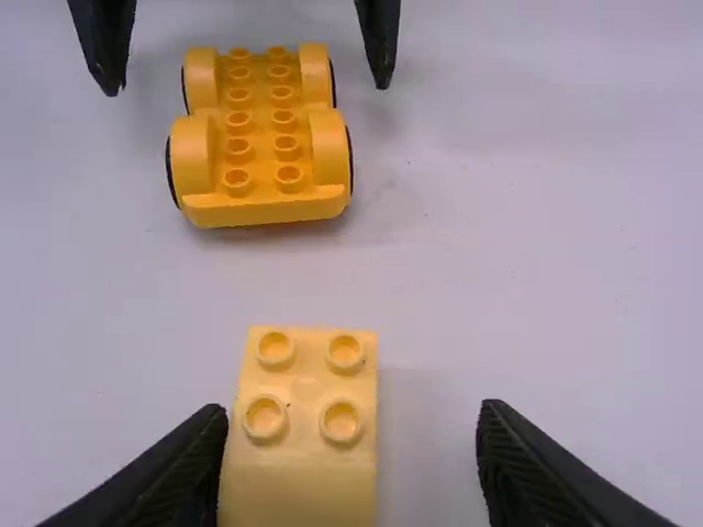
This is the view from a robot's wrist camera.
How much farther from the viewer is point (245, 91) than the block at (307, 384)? Point (245, 91) sits 2.6 inches further back.
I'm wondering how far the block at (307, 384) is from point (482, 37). Roughly 9.7 inches in a straight line.
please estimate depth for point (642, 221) Around 6.5 inches.
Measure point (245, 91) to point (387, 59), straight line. About 2.1 inches, straight-line.
